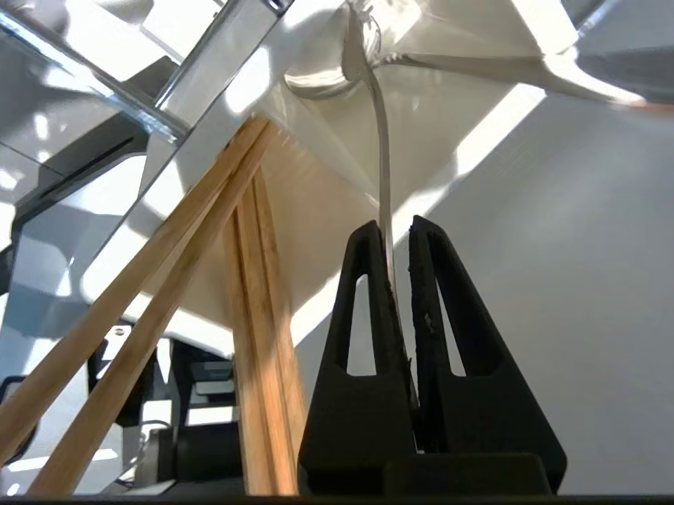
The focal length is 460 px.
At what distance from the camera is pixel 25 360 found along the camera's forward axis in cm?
56.2

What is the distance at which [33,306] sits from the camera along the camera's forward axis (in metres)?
0.531

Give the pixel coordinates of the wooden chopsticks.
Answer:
[196,240]

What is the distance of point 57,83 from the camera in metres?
0.653

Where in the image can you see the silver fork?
(380, 141)

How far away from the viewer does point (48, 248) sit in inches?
19.79

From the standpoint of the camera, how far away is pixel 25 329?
54.3 centimetres
